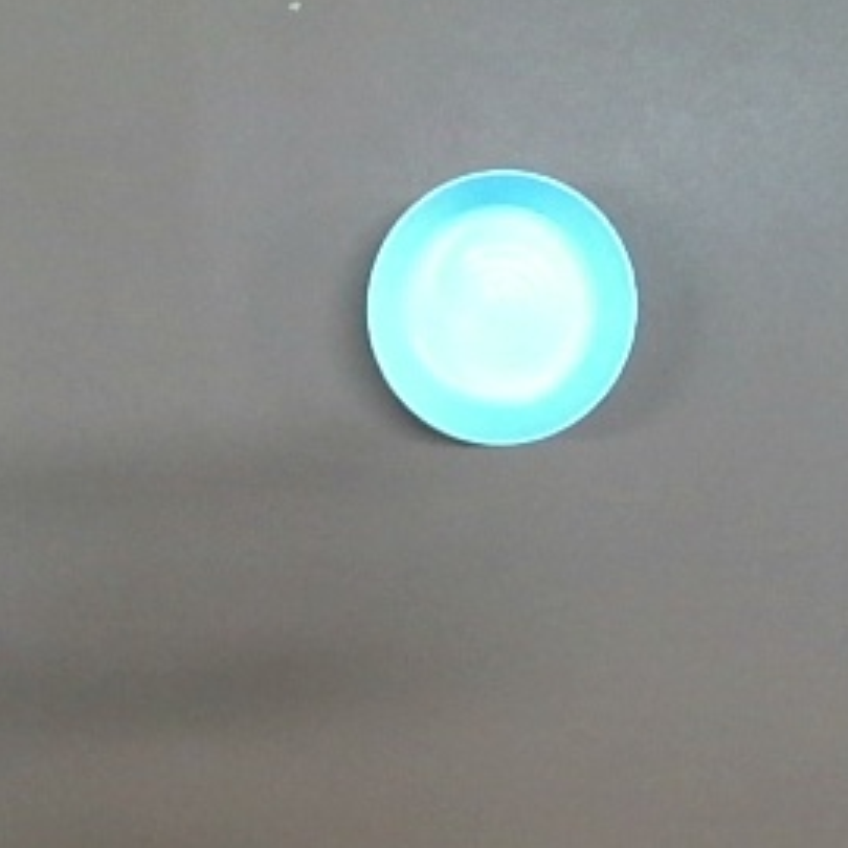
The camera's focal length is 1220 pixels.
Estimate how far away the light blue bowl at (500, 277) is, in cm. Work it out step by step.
Real span ~ 12.2 cm
Edges: (502, 171), (502, 444)
Apparent span = 444 - 171 = 273 px
Depth = focal length * real span / apparent span = 1220 * 12.2 / 273 = 54.5 cm
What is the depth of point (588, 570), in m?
0.610
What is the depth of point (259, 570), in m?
0.615
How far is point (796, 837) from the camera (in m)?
0.643
